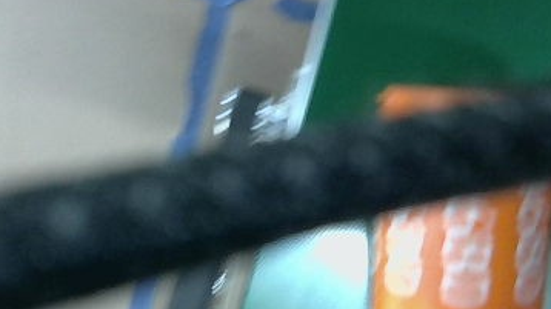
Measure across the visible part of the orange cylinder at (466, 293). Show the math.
Physical span ~ 4.5 cm
Edge pixels: (373, 285), (542, 300)
Span in pixels = sqrt((542 - 373)**2 + (300 - 285)**2) = 170 px
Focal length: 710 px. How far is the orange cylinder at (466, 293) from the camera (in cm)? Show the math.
Distance from the camera = focal length * physical span / span in pixels = 710 * 4.5 / 170 = 18.8 cm
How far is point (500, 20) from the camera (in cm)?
20.5
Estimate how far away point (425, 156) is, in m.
0.187
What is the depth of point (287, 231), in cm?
18.8
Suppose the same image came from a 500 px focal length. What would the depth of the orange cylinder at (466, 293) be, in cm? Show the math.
Distance from the camera = focal length * physical span / span in pixels = 500 * 4.5 / 170 = 13.2 cm
